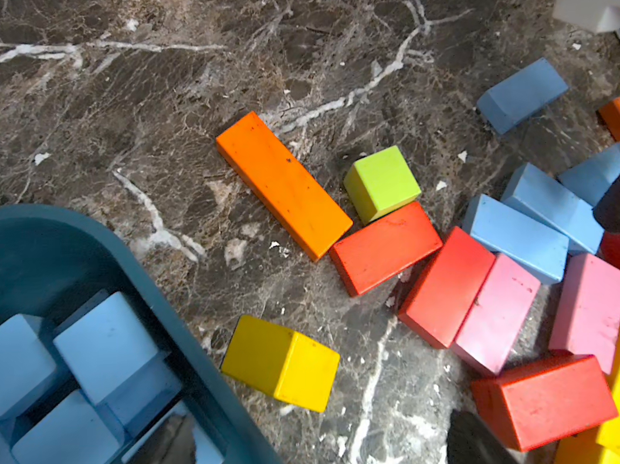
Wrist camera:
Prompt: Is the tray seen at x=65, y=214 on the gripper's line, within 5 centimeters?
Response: no

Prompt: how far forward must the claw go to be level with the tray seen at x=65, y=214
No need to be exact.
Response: 7 centimeters

